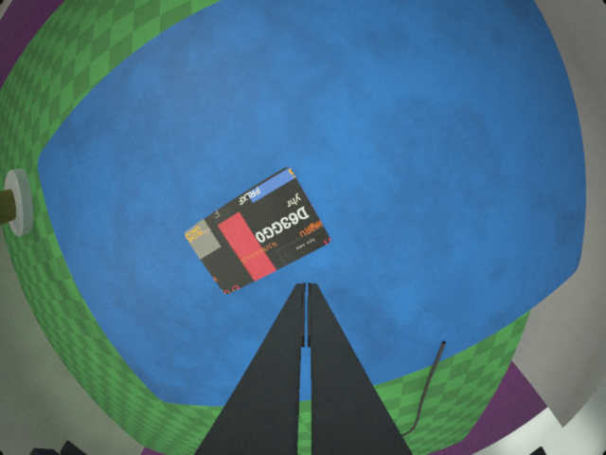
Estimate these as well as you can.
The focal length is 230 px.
Q: To center the gripper on the card, go left or right? Use a full sentence.
A: The side of the gripper that the card is on is the left.
Q: Is 33 centimetres more than the distance from the fingertips to the spot at (393, 392)? Reply YES or NO.
A: YES
Q: up or down, gripper frame, gripper line to the card, how far
Use a full sentence.
A: Seen from the wrist camera, the card sits off the gripper axis vertically, at 2.1 centimetres up.
Q: I need to center on the spot at (248, 267). Shift left or right? Use a full sentence.
A: Relative to my fingers, the spot at (248, 267) is on my left.
Q: Measure how far the spot at (433, 404) is from the gripper's fingertips. Use a full sentence.
A: The spot at (433, 404) is located 25.8 centimetres from the end effector's fingertips.
Q: how far ahead along the gripper direction is the card
Use a full sentence.
A: To be level with the card, the gripper must still advance 3.0 centimetres.
